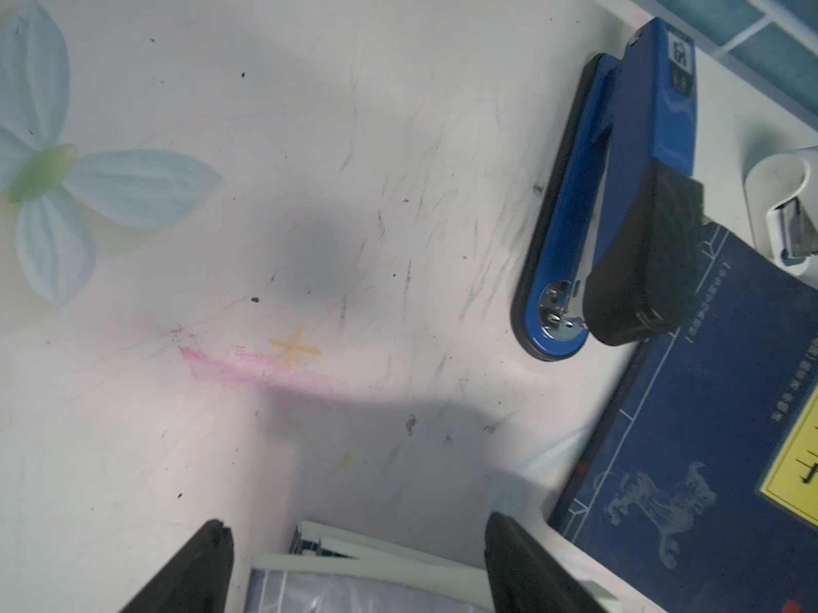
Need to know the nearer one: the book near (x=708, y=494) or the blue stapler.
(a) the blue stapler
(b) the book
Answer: a
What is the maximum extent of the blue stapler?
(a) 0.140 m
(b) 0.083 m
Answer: a
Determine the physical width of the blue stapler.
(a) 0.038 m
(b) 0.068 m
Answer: b
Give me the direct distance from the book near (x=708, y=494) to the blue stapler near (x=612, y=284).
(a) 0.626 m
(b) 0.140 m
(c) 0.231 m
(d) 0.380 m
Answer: b
